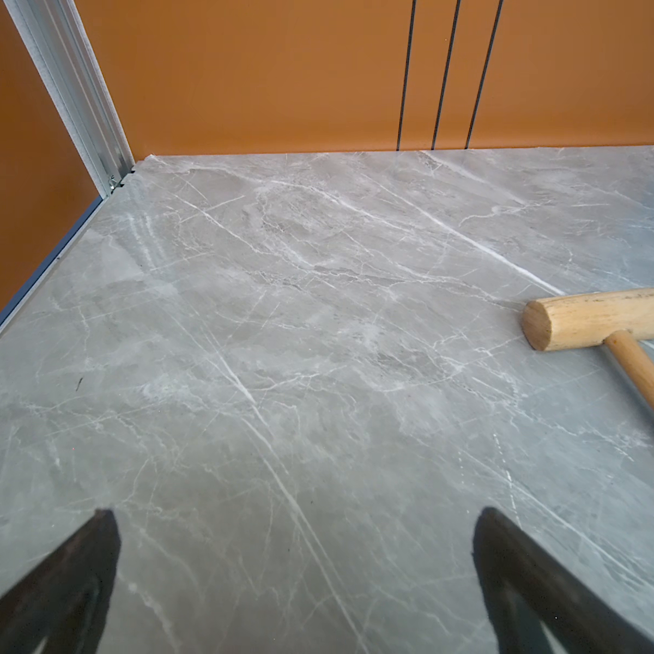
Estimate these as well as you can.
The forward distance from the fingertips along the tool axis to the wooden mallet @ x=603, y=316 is 0.11 metres.
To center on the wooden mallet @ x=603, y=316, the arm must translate right.
